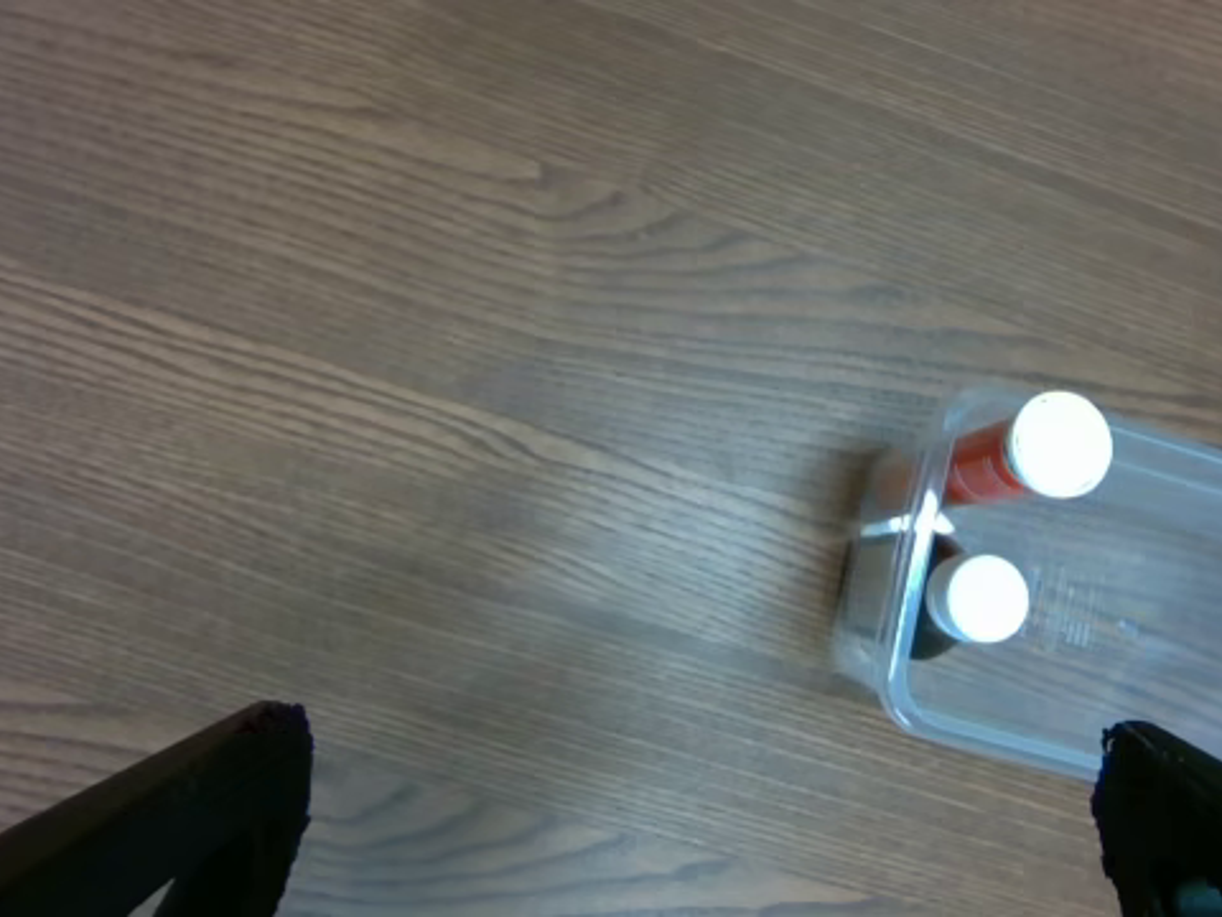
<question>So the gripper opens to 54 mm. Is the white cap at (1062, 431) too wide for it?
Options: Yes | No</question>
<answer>No</answer>
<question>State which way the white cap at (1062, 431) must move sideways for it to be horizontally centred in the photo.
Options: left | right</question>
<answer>left</answer>
